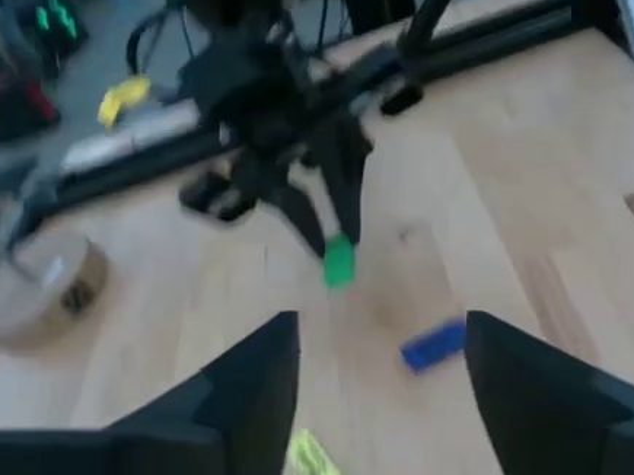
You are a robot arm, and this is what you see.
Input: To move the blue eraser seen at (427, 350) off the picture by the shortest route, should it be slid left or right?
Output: right
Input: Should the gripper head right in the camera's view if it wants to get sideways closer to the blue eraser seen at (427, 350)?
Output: yes
